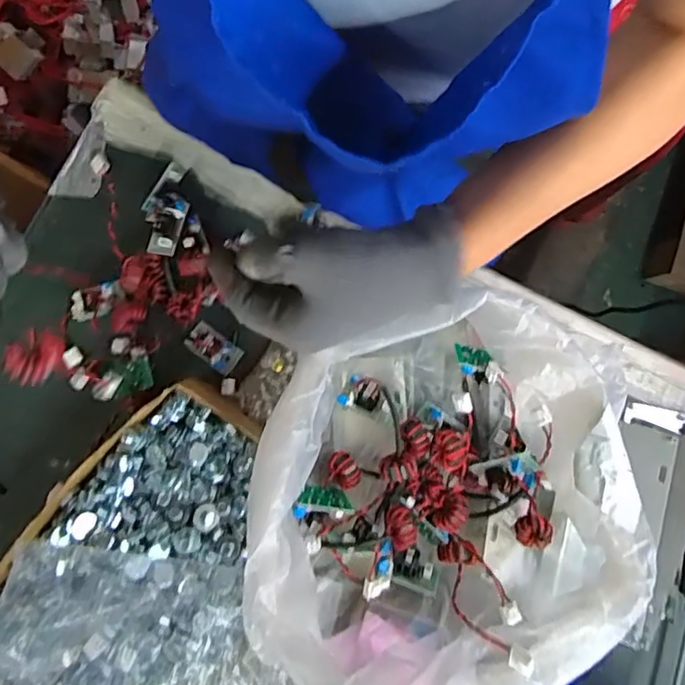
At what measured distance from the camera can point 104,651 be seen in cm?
47.9

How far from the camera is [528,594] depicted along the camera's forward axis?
49.2 centimetres

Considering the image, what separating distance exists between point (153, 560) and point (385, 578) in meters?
0.180

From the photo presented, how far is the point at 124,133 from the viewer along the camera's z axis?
53.4 centimetres

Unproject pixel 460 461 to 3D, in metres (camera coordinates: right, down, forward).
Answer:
(0.092, 0.087, 0.460)

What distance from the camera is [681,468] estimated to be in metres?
0.531

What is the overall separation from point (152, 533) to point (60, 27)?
857 mm

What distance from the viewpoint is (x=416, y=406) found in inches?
19.69

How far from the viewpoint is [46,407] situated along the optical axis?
1.753 feet

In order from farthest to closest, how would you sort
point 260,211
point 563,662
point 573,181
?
point 260,211, point 563,662, point 573,181

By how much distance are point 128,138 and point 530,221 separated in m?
0.406

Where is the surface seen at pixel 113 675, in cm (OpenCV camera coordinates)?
(-16.5, 23.6, 47.7)

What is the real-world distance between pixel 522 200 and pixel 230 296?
0.177m

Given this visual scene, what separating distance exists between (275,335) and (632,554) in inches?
11.39

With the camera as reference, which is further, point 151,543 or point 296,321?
point 151,543

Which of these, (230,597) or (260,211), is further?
(260,211)

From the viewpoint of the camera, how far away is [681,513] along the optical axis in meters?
0.523

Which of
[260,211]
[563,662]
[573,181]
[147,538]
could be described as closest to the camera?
[573,181]

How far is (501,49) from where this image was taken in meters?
0.186

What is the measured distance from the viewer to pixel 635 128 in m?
0.290

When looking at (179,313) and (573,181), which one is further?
(179,313)

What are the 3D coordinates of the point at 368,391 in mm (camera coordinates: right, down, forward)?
(23, 36, 482)

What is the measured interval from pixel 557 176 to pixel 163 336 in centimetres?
37.3
